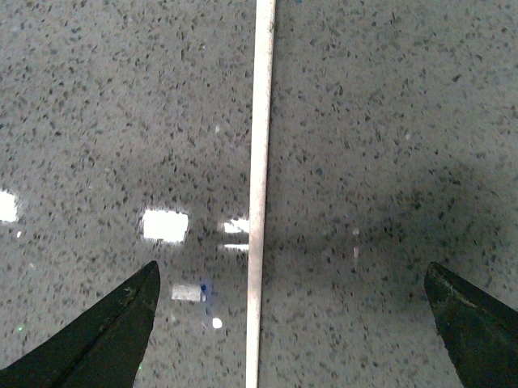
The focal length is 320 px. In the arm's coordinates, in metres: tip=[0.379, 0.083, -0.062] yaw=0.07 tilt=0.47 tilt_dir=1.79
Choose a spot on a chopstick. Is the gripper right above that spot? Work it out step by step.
Chopstick: pixel (259, 186)
Going straight down, the gripper lands at: (283, 245)
Gap right in the image ≈ -0.010 m
Gap up in the image ≈ 0.025 m
Image right, in the arm's axes = (cos(yaw), sin(yaw)) = (cos(0.07), sin(0.07)) = (0.998, 0.070)
Image up, in the arm's axes = (-sin(yaw), cos(yaw)) = (-0.070, 0.998)
Move = gap right × image right + gap up × image up = -0.010 × (0.998, 0.070) + 0.025 × (-0.070, 0.998) = (-0.012, 0.024) m
New position = tip + move = (0.379, 0.083) + (-0.012, 0.024) = (0.367, 0.107) m
Distance to move = √((-0.012)² + 0.024²) = 0.027 m
Lined up (within 0.02 m)? 0.027 ≥ 0.02, so no
